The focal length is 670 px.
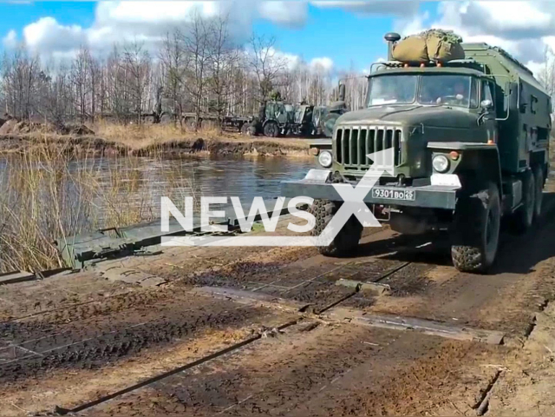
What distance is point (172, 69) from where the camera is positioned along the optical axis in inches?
1944

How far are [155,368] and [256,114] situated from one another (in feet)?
143

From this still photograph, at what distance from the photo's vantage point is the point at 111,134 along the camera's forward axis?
29.6 m

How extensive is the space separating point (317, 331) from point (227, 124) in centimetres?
4258

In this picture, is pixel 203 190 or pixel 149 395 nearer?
pixel 149 395

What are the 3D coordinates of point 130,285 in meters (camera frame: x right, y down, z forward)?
(-1.51, 0.79, 6.82)

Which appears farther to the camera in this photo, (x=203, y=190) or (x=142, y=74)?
(x=142, y=74)

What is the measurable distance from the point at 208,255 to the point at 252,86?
47.2 m

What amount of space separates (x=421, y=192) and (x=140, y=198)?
5.97 m

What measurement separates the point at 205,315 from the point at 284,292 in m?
1.11

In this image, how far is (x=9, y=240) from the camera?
8453 mm

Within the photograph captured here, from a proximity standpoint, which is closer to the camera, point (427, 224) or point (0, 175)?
point (427, 224)

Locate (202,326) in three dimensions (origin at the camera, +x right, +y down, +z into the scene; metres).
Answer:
(-0.62, 0.98, 5.53)

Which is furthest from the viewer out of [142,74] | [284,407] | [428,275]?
[142,74]

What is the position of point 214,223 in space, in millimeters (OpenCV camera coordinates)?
(-959, 232, 10156)

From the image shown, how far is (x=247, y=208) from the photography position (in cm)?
1247

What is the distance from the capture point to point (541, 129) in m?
12.2

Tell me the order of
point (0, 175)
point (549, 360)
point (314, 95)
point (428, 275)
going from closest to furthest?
point (549, 360)
point (428, 275)
point (0, 175)
point (314, 95)

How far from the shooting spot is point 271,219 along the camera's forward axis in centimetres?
1120

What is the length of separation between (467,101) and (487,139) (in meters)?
0.54

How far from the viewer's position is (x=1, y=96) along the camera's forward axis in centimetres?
3628

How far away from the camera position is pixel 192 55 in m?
49.8

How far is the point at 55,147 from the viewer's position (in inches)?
386
